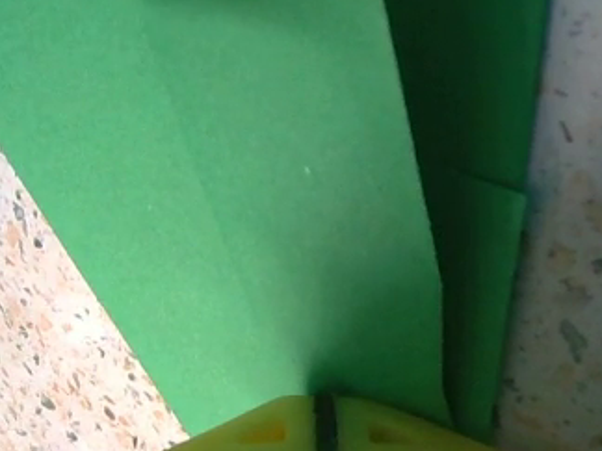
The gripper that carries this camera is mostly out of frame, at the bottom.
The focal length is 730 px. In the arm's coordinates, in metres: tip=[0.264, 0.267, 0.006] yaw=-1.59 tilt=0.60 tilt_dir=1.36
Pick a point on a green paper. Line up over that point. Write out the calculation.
Green paper: at (168, 28)
Going straight down, the gripper lands at: (338, 429)
Error right in the image ≈ -0.021 m
Error up in the image ≈ 0.051 m
Image right, in the arm's axes = (cos(yaw), sin(yaw)) = (cos(-1.59), sin(-1.59)) = (-0.019, -1.000)
Image up, in the arm's axes = (-sin(yaw), cos(yaw)) = (1.000, -0.019)
Move = error right × image right + error up × image up = -0.021 × (-0.019, -1.000) + 0.051 × (1.000, -0.019) = (0.051, 0.020) m
New position = tip + move = (0.264, 0.267) + (0.051, 0.020) = (0.315, 0.287) m
Length of the move = √(0.051² + 0.020²) = 0.055 m
Already lined up (within 0.02 m)? 0.055 ≥ 0.02, so no
